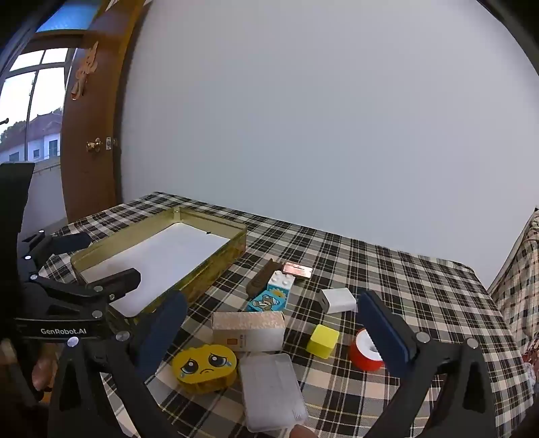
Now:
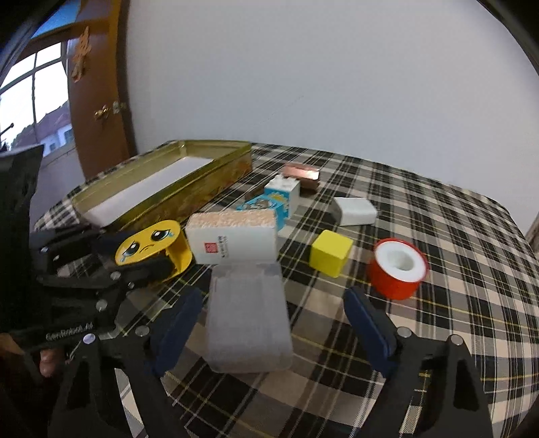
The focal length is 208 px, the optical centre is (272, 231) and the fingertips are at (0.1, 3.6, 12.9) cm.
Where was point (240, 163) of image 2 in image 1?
[237, 247]
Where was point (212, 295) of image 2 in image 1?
[243, 380]
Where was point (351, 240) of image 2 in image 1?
[337, 329]
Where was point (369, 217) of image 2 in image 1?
[350, 305]
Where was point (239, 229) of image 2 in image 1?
[258, 331]
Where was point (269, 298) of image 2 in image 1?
[284, 380]
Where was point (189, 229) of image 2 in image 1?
[216, 328]
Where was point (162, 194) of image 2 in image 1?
[178, 286]
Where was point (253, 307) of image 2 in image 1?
[276, 387]
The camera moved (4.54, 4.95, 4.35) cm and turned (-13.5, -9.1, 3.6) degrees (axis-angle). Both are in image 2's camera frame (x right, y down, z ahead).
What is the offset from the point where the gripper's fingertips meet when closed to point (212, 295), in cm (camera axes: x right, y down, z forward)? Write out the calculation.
Match in image 1: (243, 380)
Lens distortion: noticeable, but triangulation still works here
With the camera's turn undone = (243, 380) rotated by (13.5, 9.1, -3.6) degrees = (285, 315)
Parallax in x = 285 - 212 = 73 px
Pixels from centre = 285 - 272 = 13 px
Depth = (focal length · move right - pixels from centre · move ahead) / parallax = (208 · 4.54 - 13 · 4.35) / 73 = (944.32 - 56.55) / 73 = 887.77 / 73 = 12.2 cm
Right of the camera ≈ -3.7 cm
Down from the camera ≈ 4.0 cm
Offset = (right, down, depth) - fingertips = (-3.7, 4.0, 12.2) - (0.1, 3.6, 12.9) = (-3.8, 0.4, -0.7) cm
Would the fingertips close on that exact spot? maybe
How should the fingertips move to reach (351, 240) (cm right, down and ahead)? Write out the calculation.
Match in image 1: (337, 329)
Lens distortion: too large to triangulate
Depth by eye ≈ 16.3 cm
Right of the camera ≈ 6.6 cm
Down from the camera ≈ 0.7 cm
Offset = (right, down, depth) - fingertips = (6.6, 0.7, 16.3) - (0.1, 3.6, 12.9) = (6.5, -2.9, 3.4) cm
Would the fingertips close on that exact spot? no
